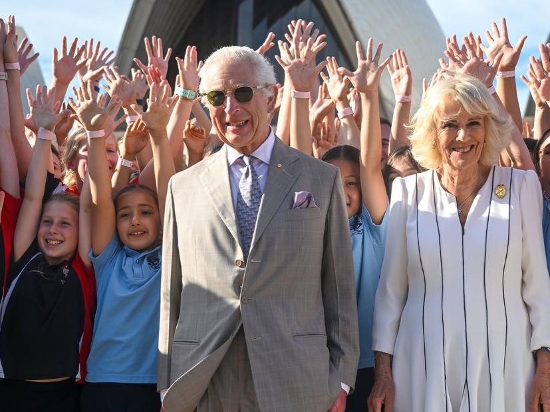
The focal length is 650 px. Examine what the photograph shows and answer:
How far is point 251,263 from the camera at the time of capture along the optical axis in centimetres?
207

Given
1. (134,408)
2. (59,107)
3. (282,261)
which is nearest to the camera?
(282,261)

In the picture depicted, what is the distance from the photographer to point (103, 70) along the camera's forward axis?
12.6 ft

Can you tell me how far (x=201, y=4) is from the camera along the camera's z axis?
53.0ft

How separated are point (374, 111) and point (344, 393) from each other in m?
1.28

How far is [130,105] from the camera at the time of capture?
3854mm

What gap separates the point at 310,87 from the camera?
3.02 m

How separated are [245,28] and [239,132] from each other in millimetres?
13756

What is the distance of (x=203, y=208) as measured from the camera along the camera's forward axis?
2.22 metres

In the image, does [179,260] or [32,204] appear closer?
[179,260]

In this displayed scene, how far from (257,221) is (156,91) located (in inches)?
48.8

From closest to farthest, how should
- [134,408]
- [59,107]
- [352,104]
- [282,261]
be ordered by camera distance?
1. [282,261]
2. [134,408]
3. [59,107]
4. [352,104]

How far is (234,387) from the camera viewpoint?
2.08m

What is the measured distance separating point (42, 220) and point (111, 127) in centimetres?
57

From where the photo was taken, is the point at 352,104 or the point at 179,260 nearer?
the point at 179,260

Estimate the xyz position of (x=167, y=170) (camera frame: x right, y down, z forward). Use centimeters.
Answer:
(-50, -17, 304)

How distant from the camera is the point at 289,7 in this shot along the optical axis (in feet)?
50.5

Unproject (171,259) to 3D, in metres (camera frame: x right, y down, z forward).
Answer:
(-0.37, 0.19, 2.28)

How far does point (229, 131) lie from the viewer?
2222mm

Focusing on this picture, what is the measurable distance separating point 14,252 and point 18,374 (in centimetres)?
61

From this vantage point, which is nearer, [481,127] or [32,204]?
[481,127]

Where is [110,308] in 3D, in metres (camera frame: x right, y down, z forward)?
(-0.72, 0.45, 2.85)

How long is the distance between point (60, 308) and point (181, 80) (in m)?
1.39
